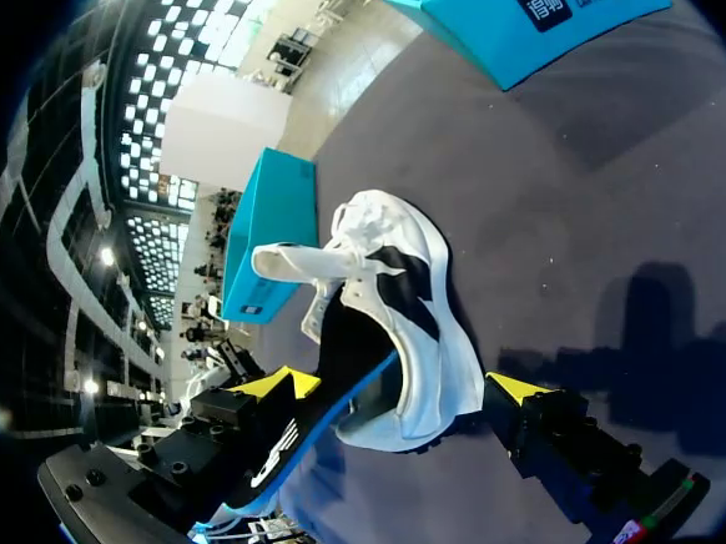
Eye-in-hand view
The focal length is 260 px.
Q: closest to cam between pixel x=283, y=104 and pixel x=281, y=292?
A: pixel x=281, y=292
Q: Of pixel x=427, y=213 and pixel x=246, y=95, which sits deeper in the scene?
A: pixel x=246, y=95
Q: Of the two, pixel x=297, y=164 and pixel x=304, y=154, which one is farther back?
A: pixel x=304, y=154
